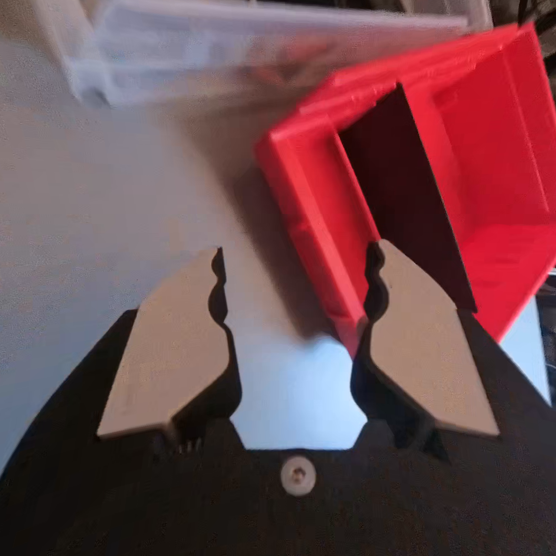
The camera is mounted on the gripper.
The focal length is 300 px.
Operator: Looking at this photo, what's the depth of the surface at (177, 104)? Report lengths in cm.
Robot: 21.0 centimetres
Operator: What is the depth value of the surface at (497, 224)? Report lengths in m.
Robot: 0.367 metres
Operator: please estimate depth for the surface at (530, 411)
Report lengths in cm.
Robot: 6.1 centimetres
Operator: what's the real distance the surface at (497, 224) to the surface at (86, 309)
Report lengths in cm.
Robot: 44.7 centimetres
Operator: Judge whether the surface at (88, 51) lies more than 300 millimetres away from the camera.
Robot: no
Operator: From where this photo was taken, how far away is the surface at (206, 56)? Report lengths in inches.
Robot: 6.4 inches
